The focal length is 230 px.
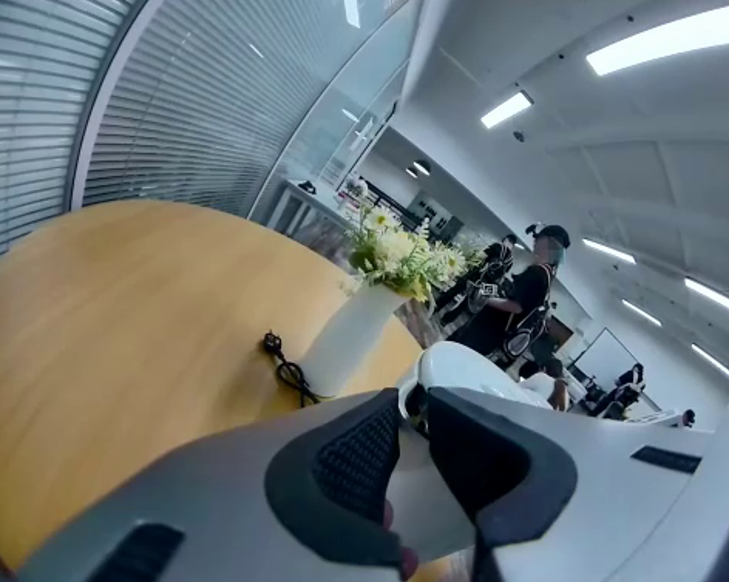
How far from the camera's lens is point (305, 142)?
136.6 cm

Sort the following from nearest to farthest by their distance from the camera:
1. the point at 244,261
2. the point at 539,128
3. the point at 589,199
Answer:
the point at 244,261 → the point at 539,128 → the point at 589,199

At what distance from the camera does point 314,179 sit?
214.6cm

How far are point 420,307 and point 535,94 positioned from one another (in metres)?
3.46

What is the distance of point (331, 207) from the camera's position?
163.6 cm

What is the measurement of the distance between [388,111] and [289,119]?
96.28 inches

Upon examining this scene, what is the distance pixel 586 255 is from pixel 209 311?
6363mm

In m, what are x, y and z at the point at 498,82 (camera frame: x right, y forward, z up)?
(1.742, 2.206, 2.952)

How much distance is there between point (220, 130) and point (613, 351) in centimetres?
516.4

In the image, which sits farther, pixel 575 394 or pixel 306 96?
pixel 575 394

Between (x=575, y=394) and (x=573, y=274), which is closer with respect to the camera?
(x=575, y=394)

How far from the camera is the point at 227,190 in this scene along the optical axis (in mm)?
1019

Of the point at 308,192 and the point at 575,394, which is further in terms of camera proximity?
the point at 575,394

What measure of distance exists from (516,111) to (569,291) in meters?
4.55

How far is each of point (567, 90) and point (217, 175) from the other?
359.8 centimetres

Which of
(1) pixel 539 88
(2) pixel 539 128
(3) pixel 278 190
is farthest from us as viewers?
(2) pixel 539 128

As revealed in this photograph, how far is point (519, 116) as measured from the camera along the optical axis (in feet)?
8.38

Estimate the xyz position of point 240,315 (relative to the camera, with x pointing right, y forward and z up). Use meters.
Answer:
(-0.235, 0.430, -0.048)

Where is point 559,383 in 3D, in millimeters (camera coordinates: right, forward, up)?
(1375, 1275, -710)

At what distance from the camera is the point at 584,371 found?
2.70 m

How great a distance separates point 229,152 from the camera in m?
0.83

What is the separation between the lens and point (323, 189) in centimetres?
201.9

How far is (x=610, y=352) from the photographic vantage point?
2.50 m
